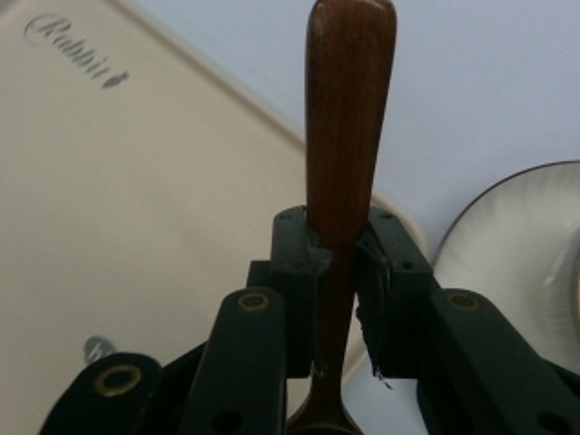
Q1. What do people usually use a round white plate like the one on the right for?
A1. It is normally used for serving or eating food.

Q2. Estimate the camera's range to the spot at (341,29). [inches] Roughly is fine. Tell me briefly.
A2. Close to 3 in.

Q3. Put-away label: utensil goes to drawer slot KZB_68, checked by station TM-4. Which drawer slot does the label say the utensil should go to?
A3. Drawer slot KZB_68

Q4. What is the distance between the camera and the spot at (495,33)? [inches] Roughly is fine. Tell me briefly.
A4. Looks like 11 in.

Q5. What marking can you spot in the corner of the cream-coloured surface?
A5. The word "Rabbit" in fancy lettering

Q6. Compare the depth of the spot at (77,220) and the ribbed white plate at pixel (513,249); which is closer to the camera? Answer in a sentence.
A6. It looks like the ribbed white plate at pixel (513,249) is nearer.

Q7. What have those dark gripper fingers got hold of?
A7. A brown wooden utensil's handle

